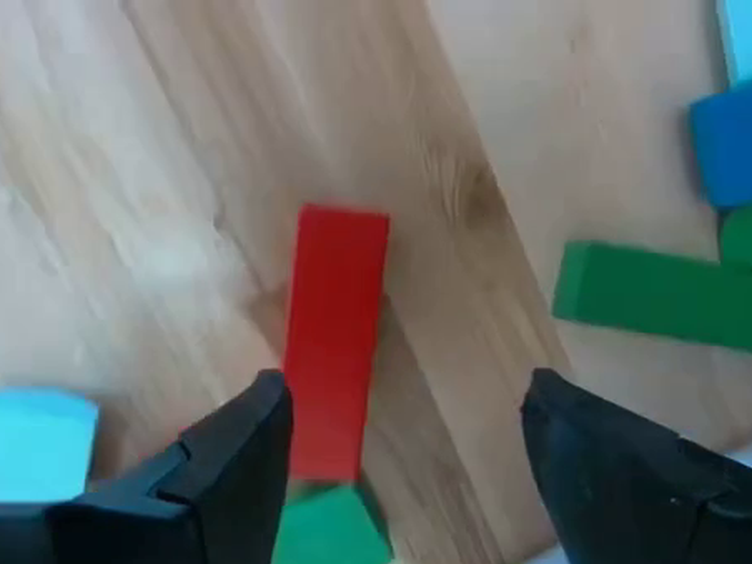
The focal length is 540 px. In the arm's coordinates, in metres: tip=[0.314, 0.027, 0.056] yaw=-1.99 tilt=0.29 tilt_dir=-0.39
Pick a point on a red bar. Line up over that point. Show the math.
Red bar: at (341, 242)
Spot straight below the gripper: (392, 358)
Error right in the picture ≈ -0.014 m
Error up in the picture ≈ 0.033 m
Picture right, in the arm's axes = (cos(yaw), sin(yaw)) = (cos(-1.99), sin(-1.99)) = (-0.407, -0.913)
Picture up, in the arm's axes = (-sin(yaw), cos(yaw)) = (0.913, -0.407)
Move = error right × picture right + error up × picture up = -0.014 × (-0.407, -0.913) + 0.033 × (0.913, -0.407) = (0.036, -0.001) m
New position = tip + move = (0.314, 0.027) + (0.036, -0.001) = (0.350, 0.026) m
Distance to move = √(0.036² + (-0.001)²) = 0.036 m
Already lined up (within 0.02 m)? 0.036 ≥ 0.02, so no
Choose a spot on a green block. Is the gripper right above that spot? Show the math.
Green block: at (634, 290)
Spot straight below the gripper: (392, 358)
Error right in the picture ≈ 0.069 m
Error up in the picture ≈ 0.021 m
Picture right, in the arm's axes = (cos(yaw), sin(yaw)) = (cos(-1.99), sin(-1.99)) = (-0.407, -0.913)
Picture up, in the arm's axes = (-sin(yaw), cos(yaw)) = (0.913, -0.407)
Move = error right × picture right + error up × picture up = 0.069 × (-0.407, -0.913) + 0.021 × (0.913, -0.407) = (-0.009, -0.072) m
New position = tip + move = (0.314, 0.027) + (-0.009, -0.072) = (0.305, -0.045) m
Distance to move = √((-0.009)² + (-0.072)²) = 0.073 m
Lined up (within 0.02 m)? 0.073 ≥ 0.02, so no
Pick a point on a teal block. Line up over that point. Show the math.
Teal block: at (20, 431)
Spot straight below the gripper: (392, 358)
Error right in the picture ≈ -0.098 m
Error up in the picture ≈ -0.015 m
Picture right, in the arm's axes = (cos(yaw), sin(yaw)) = (cos(-1.99), sin(-1.99)) = (-0.407, -0.913)
Picture up, in the arm's axes = (-sin(yaw), cos(yaw)) = (0.913, -0.407)
Move = error right × picture right + error up × picture up = -0.098 × (-0.407, -0.913) + (-0.015) × (0.913, -0.407) = (0.026, 0.096) m
New position = tip + move = (0.314, 0.027) + (0.026, 0.096) = (0.340, 0.123) m
Distance to move = √(0.026² + 0.096²) = 0.099 m
Already lined up (within 0.02 m)? 0.099 ≥ 0.02, so no
